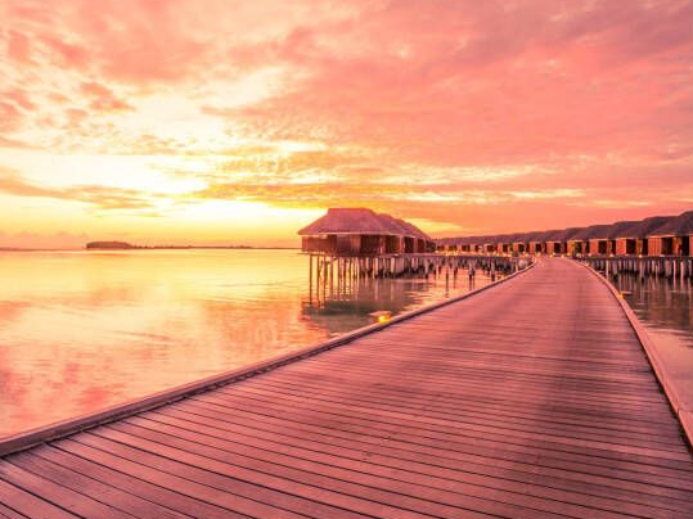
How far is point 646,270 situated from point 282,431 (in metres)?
59.5

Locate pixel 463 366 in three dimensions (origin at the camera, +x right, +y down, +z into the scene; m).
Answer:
(1.71, 1.60, 8.33)

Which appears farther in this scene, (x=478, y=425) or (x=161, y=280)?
(x=161, y=280)

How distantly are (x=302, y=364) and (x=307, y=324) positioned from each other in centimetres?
1649

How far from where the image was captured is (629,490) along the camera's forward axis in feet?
13.9

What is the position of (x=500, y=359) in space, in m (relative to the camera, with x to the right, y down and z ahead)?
(2.42, 1.58, 8.93)

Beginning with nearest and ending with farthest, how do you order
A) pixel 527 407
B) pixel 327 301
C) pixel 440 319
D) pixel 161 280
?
1. pixel 527 407
2. pixel 440 319
3. pixel 327 301
4. pixel 161 280

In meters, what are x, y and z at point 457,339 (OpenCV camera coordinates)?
(2.07, 1.53, 10.65)

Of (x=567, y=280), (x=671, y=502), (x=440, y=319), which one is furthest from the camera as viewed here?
(x=567, y=280)

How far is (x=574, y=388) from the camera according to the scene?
7186mm

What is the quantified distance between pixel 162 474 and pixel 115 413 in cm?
153

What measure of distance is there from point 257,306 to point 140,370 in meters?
17.1

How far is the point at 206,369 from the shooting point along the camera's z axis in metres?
15.1

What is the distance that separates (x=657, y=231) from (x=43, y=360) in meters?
54.8

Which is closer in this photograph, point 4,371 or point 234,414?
point 234,414

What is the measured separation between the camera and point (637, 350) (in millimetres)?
9799

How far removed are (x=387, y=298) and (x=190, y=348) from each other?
62.8ft

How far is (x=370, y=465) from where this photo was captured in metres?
4.51

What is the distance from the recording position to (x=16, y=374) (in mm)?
14098

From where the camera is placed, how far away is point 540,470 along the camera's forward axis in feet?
14.9

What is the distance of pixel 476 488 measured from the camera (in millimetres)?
4168

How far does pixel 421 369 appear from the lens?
8.10 m

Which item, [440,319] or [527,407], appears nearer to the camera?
[527,407]
